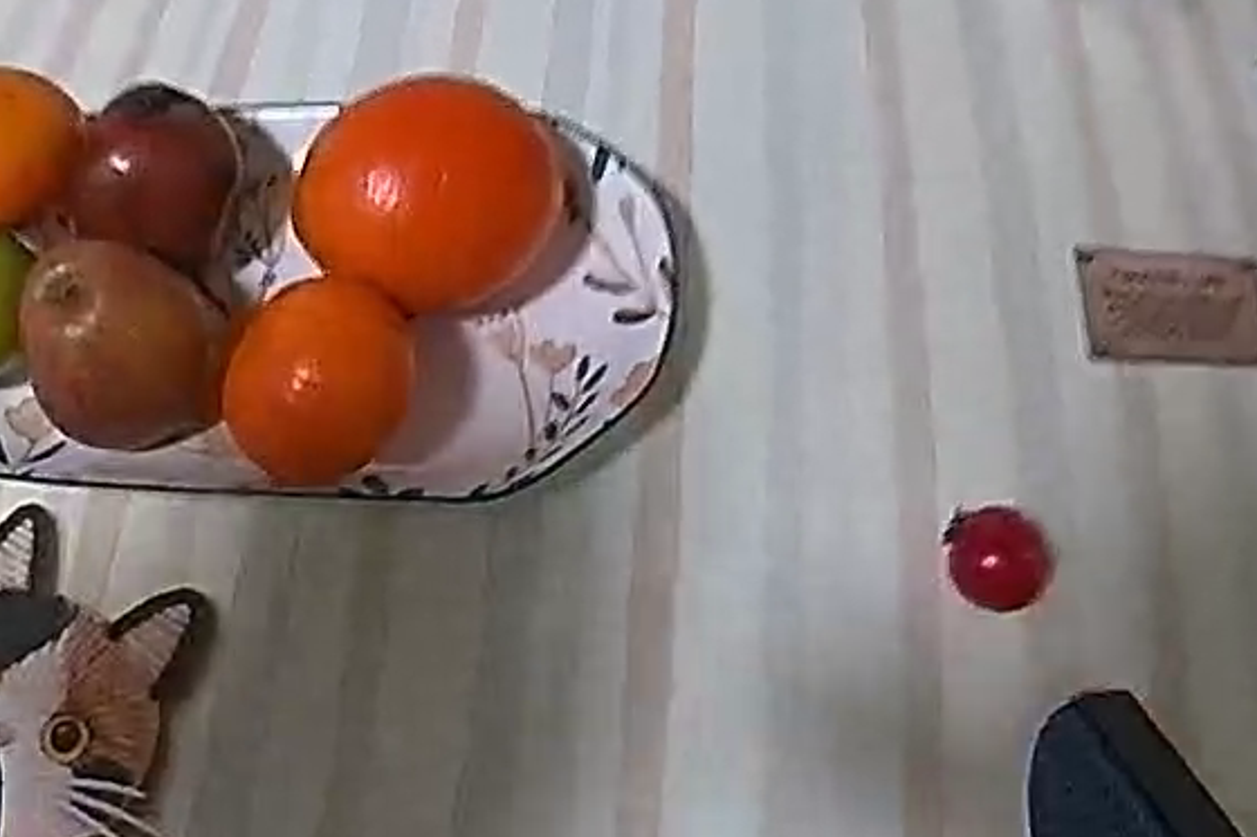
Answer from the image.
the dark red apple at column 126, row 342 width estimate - 65 mm
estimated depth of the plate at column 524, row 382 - 453 mm
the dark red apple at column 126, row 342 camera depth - 412 mm
